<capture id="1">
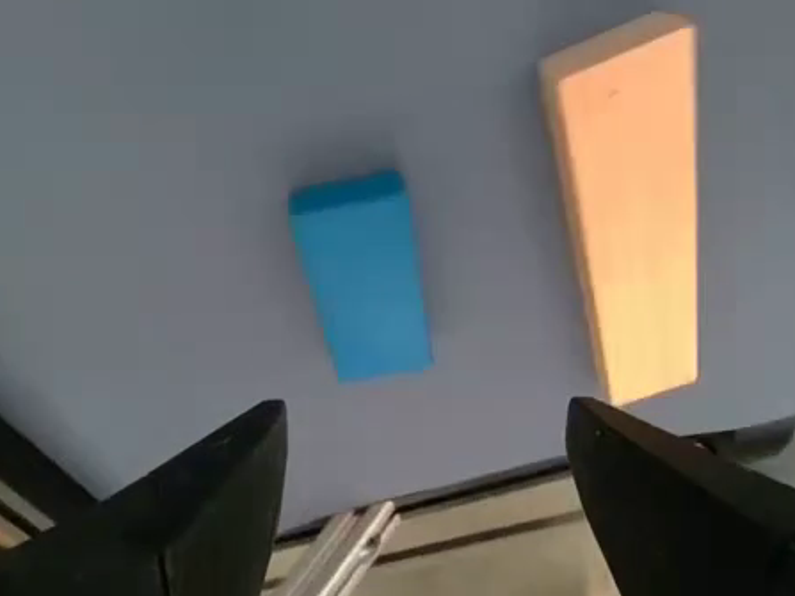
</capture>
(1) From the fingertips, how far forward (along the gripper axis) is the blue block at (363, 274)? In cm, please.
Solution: 4.5 cm
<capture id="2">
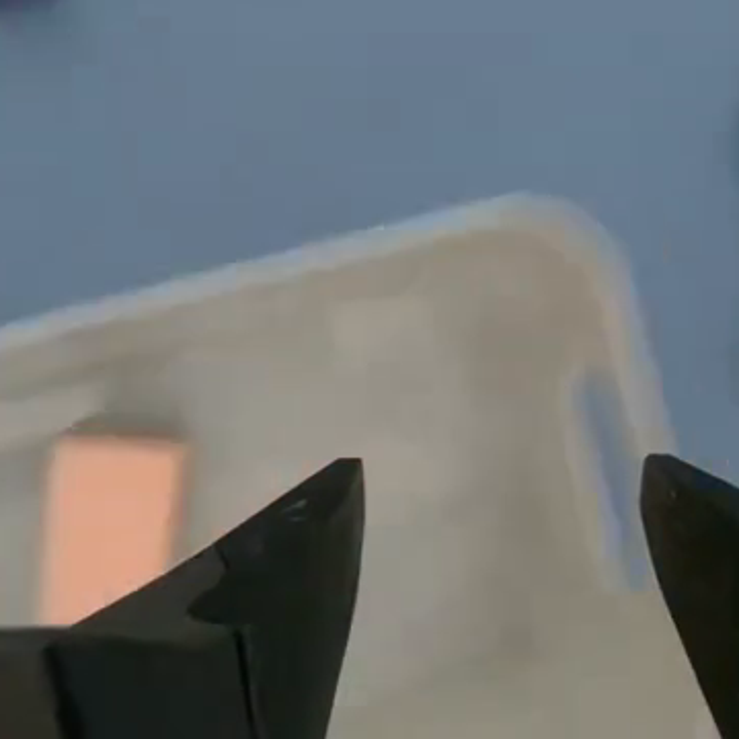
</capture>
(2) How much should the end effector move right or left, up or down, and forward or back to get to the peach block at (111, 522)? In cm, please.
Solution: 8.7 cm to the left / 3.0 cm down / 3.8 cm forward
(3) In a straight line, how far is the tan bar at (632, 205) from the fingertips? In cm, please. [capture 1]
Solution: 7.9 cm
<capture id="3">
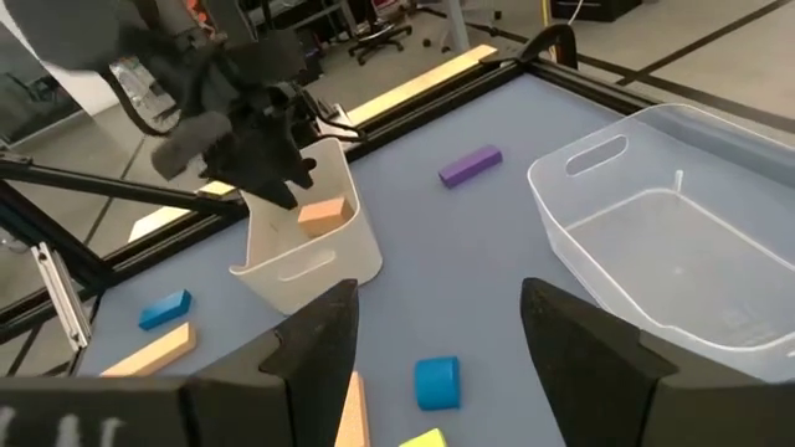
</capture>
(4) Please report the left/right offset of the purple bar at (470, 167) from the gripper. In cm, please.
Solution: 7.1 cm to the right
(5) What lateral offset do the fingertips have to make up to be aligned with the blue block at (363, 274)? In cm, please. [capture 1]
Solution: 1.2 cm to the left
